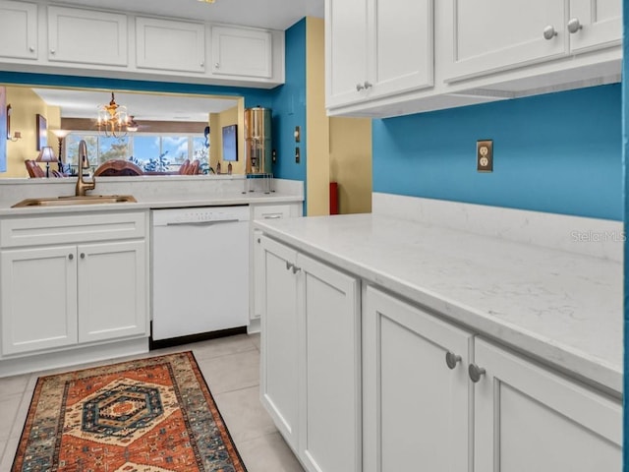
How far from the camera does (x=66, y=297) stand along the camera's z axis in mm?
2955

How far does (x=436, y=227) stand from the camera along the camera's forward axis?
1.99m

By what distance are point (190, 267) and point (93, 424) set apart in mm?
1218

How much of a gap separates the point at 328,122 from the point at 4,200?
2.31 m

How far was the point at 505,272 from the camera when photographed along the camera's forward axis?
118 cm

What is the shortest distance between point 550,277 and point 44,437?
2145 mm

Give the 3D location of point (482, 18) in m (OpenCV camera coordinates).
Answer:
(0.46, -0.60, 1.38)

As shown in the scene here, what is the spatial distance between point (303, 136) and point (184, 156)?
40.1 inches

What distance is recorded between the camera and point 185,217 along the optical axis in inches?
127

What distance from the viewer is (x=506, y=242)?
63.8 inches

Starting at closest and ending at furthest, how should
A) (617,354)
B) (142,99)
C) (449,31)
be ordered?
(617,354), (449,31), (142,99)

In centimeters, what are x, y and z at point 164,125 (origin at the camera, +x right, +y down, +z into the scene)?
(-116, -86, 388)

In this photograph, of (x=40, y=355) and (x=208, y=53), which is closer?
(x=40, y=355)

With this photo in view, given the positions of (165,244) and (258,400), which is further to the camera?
(165,244)

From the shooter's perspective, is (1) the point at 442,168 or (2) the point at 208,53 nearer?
(1) the point at 442,168

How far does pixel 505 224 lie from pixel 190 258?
7.16ft

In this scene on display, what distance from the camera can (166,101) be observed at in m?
3.89

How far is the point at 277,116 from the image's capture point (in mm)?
4098

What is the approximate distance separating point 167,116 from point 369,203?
5.65ft

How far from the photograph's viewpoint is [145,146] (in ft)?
12.8

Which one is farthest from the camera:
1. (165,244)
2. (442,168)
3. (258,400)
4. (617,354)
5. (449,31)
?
(165,244)

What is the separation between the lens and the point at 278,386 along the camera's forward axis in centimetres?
204

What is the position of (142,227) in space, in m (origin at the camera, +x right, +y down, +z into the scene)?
(-1.08, -0.05, 3.14)
